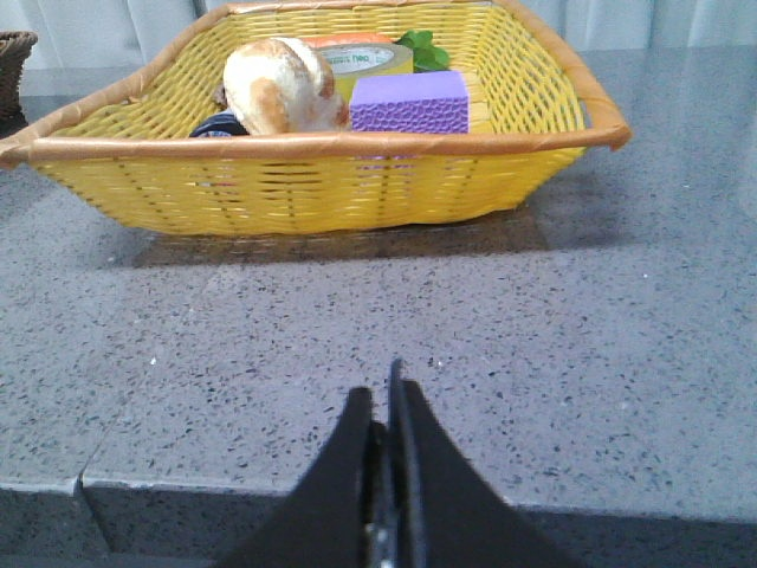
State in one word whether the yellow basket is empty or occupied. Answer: Occupied
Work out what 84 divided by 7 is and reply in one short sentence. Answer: 84 divided by 7 is 12.
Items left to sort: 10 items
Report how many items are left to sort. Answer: There are 10 items left to sort.
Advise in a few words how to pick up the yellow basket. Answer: Grip the rim, keep it level.
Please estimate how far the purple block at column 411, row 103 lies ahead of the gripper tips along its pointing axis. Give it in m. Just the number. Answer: 0.203
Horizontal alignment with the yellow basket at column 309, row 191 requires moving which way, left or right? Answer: left
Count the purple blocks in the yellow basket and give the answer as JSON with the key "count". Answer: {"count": 1}
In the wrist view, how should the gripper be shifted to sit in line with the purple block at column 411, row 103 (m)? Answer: right by 0.013 / up by 0.047
